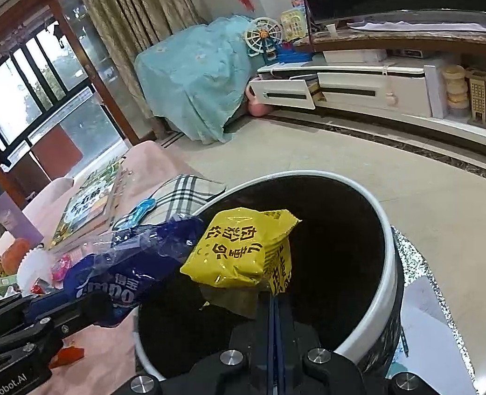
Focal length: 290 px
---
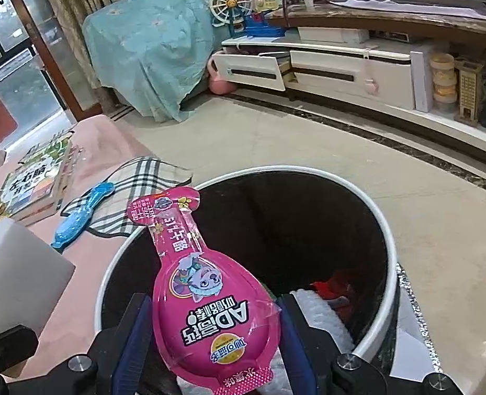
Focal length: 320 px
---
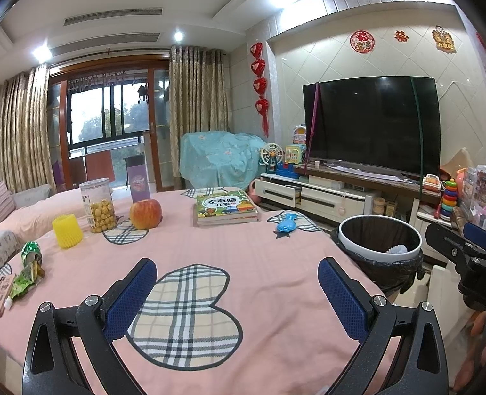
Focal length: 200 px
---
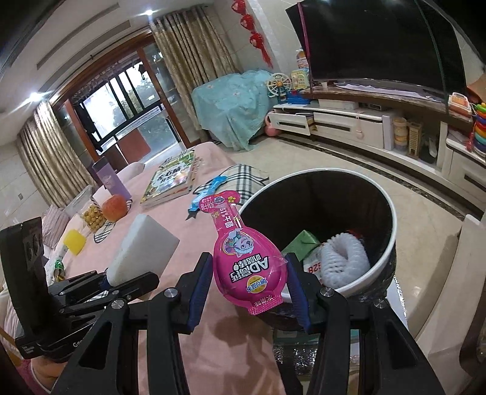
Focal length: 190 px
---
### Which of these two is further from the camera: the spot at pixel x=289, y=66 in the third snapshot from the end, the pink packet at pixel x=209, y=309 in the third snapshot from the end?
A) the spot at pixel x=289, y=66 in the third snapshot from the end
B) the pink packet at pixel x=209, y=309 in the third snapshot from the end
A)

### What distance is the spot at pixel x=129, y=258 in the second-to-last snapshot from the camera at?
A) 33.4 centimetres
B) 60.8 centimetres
A)

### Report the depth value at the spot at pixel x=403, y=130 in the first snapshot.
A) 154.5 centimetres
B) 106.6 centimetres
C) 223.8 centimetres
B)

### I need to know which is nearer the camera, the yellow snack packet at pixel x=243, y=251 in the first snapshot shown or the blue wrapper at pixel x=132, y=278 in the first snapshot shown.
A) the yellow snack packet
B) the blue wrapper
A)

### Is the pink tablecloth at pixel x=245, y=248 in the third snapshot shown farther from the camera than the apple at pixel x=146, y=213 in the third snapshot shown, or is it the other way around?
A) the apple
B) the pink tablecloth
A)

